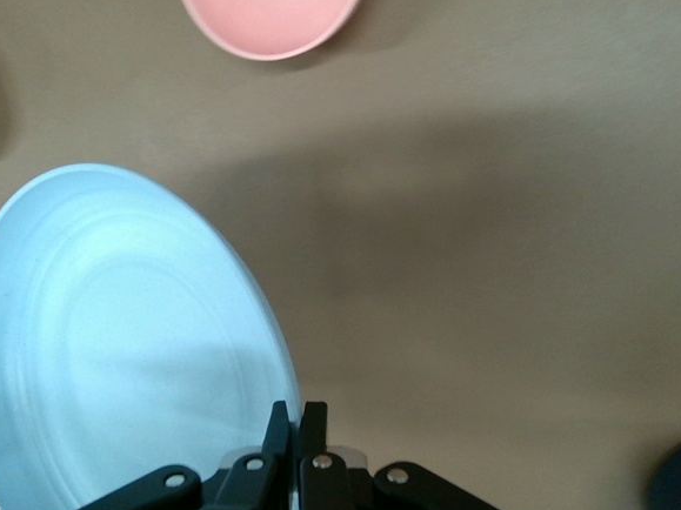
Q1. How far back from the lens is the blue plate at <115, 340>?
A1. around 20.8 cm

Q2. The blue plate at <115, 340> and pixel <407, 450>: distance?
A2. around 29.9 cm

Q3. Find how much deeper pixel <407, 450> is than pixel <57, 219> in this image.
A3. around 22.0 cm

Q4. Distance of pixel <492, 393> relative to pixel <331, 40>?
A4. around 30.2 cm

